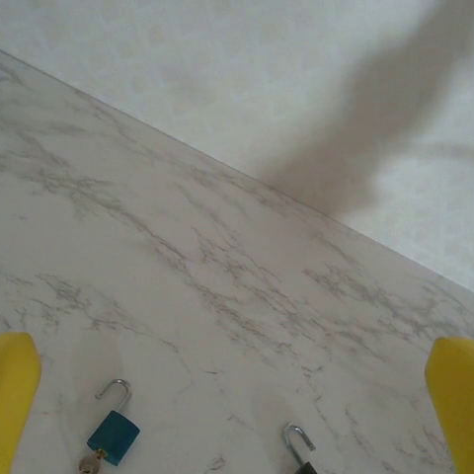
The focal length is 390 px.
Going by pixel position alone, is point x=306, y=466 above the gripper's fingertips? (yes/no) No.
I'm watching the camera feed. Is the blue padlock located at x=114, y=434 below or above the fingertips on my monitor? Below.
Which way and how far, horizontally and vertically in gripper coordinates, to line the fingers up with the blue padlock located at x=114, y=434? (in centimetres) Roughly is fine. left by 8, down by 16
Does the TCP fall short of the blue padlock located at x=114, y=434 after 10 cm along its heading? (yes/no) No.
